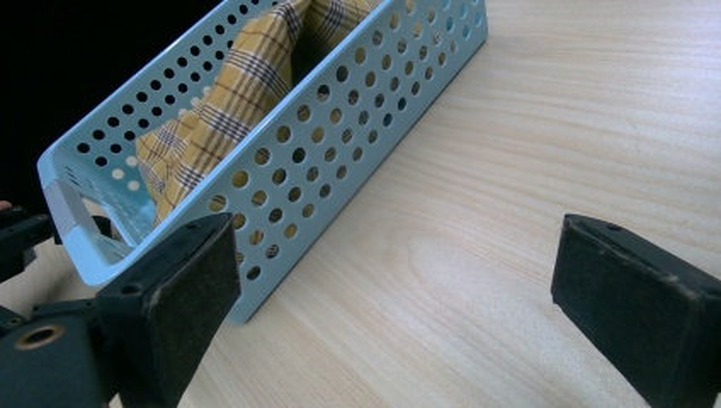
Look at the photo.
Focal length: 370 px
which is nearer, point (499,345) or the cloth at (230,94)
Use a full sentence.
Comparing how far point (499,345) and the cloth at (230,94) are from the camera, the nearer is point (499,345).
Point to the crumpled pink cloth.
I'd need a view that shows the crumpled pink cloth, and this one doesn't.
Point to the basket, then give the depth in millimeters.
(340,128), 205 millimeters
